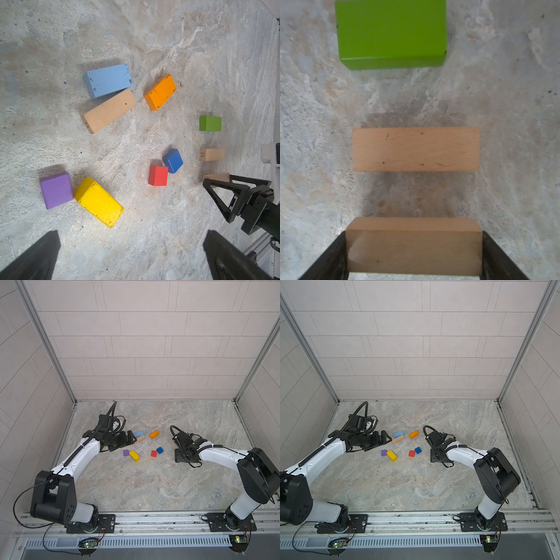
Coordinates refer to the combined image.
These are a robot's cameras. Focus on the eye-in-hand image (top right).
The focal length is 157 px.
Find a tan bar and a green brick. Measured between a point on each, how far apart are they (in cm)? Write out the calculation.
Tan bar: at (414, 242), depth ≈ 8.5 cm
Green brick: at (392, 31), depth ≈ 8.6 cm
Offset across the image ≈ 10.8 cm
Depth offset = 8.6 - 8.5 = 0.1 cm
Total distance = √(offset across the image² + depth offset²) = √(10.8² + 0.1²) = 10.8 cm
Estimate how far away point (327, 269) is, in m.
0.067
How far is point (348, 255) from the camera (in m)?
0.085
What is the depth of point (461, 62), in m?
0.102
